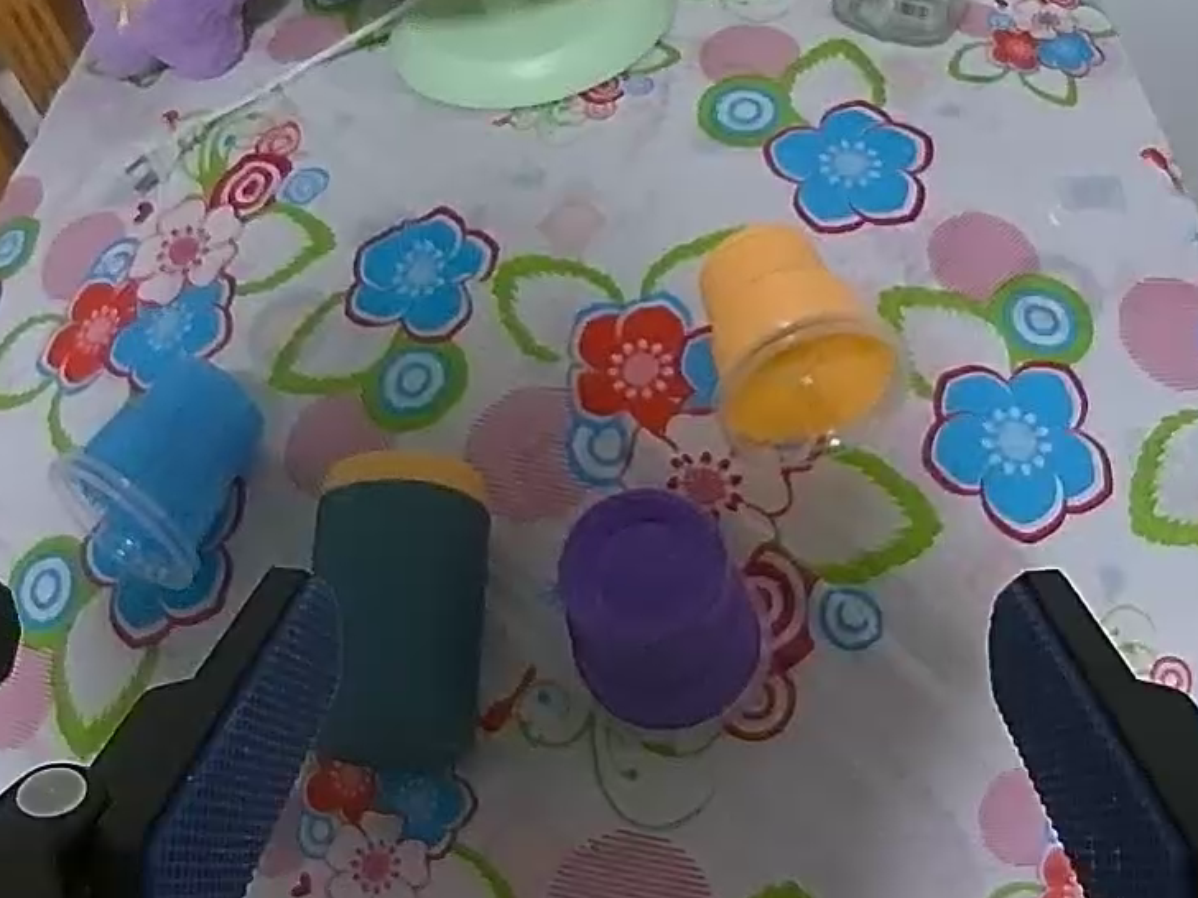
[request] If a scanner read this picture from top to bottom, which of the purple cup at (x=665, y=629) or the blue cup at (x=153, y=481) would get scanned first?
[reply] the blue cup
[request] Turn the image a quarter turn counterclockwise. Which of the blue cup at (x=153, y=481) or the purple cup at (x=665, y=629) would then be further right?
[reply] the purple cup
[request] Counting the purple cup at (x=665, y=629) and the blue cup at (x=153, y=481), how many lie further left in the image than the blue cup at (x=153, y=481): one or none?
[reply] none
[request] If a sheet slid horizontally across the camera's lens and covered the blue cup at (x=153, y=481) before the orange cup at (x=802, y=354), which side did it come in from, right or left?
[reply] left
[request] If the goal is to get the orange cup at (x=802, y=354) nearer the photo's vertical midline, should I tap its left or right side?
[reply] right
